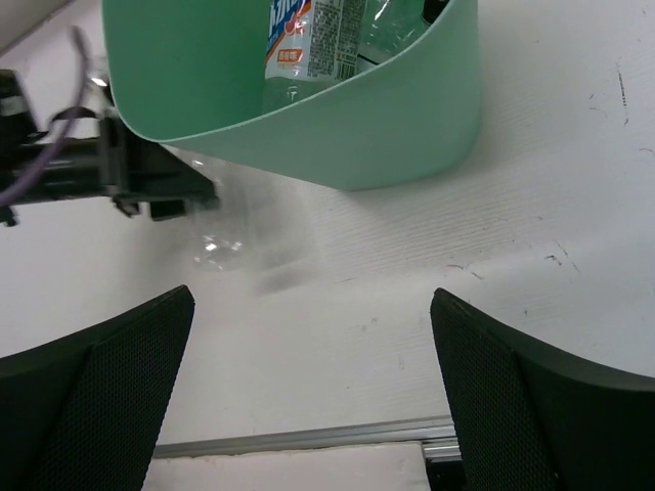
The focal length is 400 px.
Q: How far is the bin at (x=339, y=123) in front of your fingers, counting only the direction they point, in inches? Answer in JSON.
A: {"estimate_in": 4.1}
Q: how much left or right till im lined up with the bin at (x=339, y=123)
Use inches. Answer in JSON. Use signs: + is right.
A: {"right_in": 0.5}
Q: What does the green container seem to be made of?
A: It seems to be made of smooth plastic.
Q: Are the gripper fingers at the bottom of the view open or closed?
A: The gripper is open, with a wide gap between its two black fingers.
Q: What is the lateral distance, with direction, from the gripper tips to the spot at (x=219, y=250), in inches? Answer in JSON. Use signs: + is right.
A: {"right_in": -5.3}
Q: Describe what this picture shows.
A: A pale green bin with plastic bottles in it sits on a scuffed white surface, with a blurry black mechanical device and a clear object to its left and two dark gripper fingers in the foreground.
